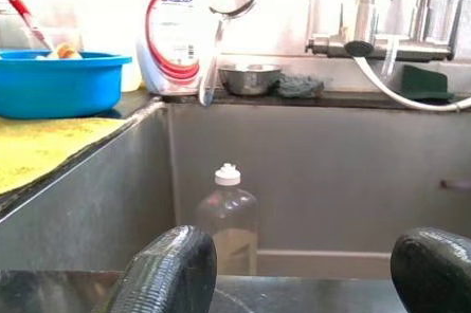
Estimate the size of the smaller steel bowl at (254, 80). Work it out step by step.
Actual span ≈ 7.1 cm
Edge pixels: (221, 80), (277, 80)
Span in pixels = 277 − 221 = 56 px
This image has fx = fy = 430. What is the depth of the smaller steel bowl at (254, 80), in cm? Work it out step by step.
Depth = focal length × actual span ÷ span in pixels = 430 × 7.1 ÷ 56 = 54.5 cm
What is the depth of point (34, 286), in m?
0.147
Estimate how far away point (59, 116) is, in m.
0.400
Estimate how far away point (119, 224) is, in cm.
39.0
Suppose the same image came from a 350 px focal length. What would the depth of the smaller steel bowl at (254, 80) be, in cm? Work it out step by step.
Depth = focal length × actual span ÷ span in pixels = 350 × 7.1 ÷ 56 = 44.4 cm
